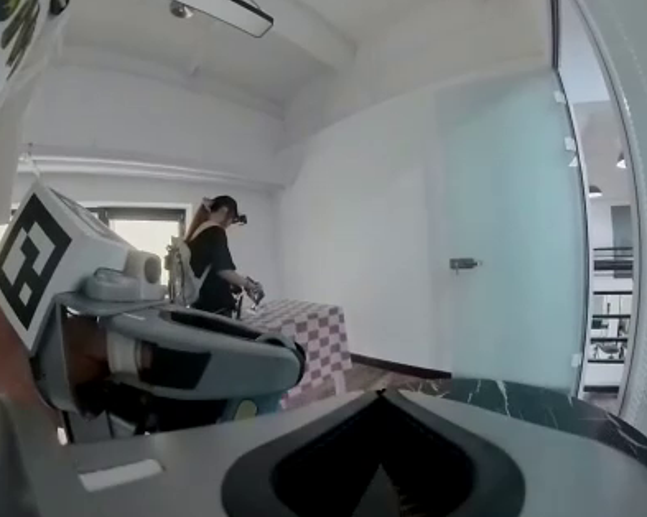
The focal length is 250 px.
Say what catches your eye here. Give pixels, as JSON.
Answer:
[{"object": "person", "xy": [216, 265]}]

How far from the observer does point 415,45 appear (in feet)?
6.248

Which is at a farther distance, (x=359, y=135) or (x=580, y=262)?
(x=359, y=135)

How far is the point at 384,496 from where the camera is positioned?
1.020 ft

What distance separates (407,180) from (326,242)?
1116 millimetres

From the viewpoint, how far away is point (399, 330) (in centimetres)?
208.8

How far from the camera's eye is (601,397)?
3.096 feet

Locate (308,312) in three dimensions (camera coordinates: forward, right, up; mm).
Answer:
(1756, -110, -375)

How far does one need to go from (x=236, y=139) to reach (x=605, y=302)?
4.167 meters

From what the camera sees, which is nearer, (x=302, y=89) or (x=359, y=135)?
(x=359, y=135)

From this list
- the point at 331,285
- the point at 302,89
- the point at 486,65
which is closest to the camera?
the point at 486,65

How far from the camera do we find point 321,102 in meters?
2.796

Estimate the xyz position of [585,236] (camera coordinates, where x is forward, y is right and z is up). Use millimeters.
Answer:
(1019, 1618, 170)

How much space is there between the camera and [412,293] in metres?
1.966

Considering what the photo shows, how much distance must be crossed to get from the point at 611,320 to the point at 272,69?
171.96 inches

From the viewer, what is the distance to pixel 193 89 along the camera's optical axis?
265.2cm

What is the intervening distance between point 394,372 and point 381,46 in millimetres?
3404

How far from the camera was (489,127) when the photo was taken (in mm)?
1428
